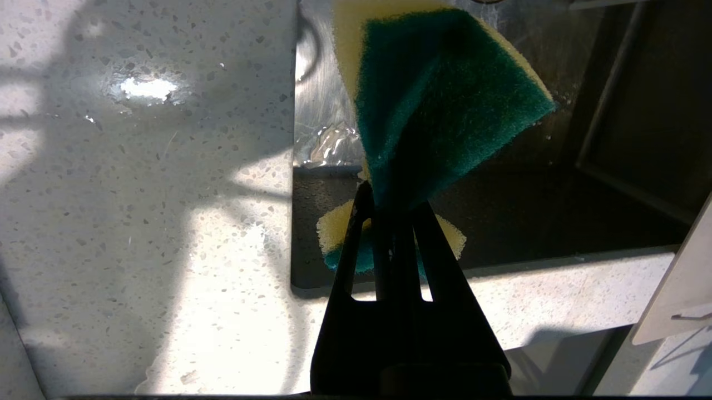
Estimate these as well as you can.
Q: Let me know the depth of the spot at (262, 338). [millimetres] Just the number.
A: 259
Q: Let me know the depth of the spot at (621, 281). [millimetres] Just the number.
A: 361
Q: Let me know the depth of the spot at (670, 278). [millimetres] Just the number.
A: 387
Q: Let me know the depth of the spot at (164, 133). [millimetres] Just the number.
A: 181
Q: Let me know the depth of the spot at (112, 30). [millimetres] Just the number.
A: 158
Q: Let me know the depth of the spot at (658, 347). [millimetres] Just the number.
A: 489
